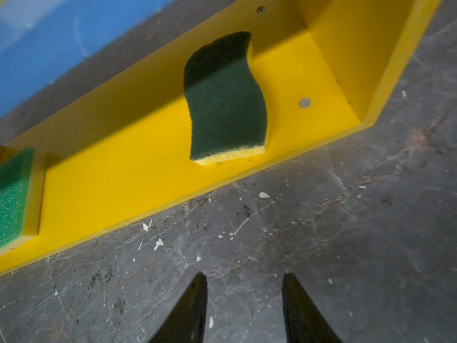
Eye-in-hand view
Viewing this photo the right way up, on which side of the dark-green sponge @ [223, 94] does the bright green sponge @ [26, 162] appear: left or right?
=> left
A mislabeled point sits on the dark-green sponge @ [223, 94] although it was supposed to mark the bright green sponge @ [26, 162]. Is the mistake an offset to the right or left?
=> right
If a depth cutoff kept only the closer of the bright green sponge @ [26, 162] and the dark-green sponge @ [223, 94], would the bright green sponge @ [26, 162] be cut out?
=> yes
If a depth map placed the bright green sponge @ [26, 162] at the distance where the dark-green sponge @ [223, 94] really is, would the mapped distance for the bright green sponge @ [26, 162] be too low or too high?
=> too low
